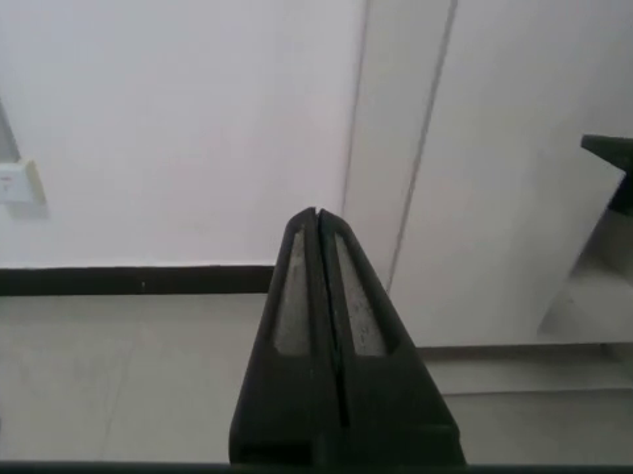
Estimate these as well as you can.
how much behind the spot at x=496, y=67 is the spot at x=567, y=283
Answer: 32.8 centimeters, approximately.
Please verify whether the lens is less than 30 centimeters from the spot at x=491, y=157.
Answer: no
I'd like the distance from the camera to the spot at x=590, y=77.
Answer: 37.1 centimeters from the camera.
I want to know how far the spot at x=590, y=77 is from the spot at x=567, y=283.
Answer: About 40.1 centimeters, straight-line.
